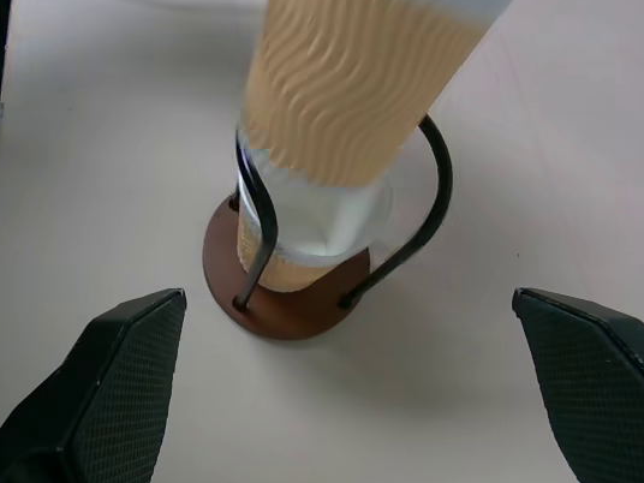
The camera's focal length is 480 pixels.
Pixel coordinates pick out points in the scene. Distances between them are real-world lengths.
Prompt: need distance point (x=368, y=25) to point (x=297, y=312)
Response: 196 mm

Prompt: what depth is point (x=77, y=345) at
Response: 70 mm

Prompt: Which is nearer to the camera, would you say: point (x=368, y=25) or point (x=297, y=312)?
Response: Point (x=368, y=25)

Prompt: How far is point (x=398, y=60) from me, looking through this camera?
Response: 111 mm

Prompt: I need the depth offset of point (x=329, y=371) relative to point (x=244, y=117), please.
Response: 119 mm

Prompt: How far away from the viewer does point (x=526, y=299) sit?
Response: 102 mm

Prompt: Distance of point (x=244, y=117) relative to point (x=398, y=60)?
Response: 62 mm

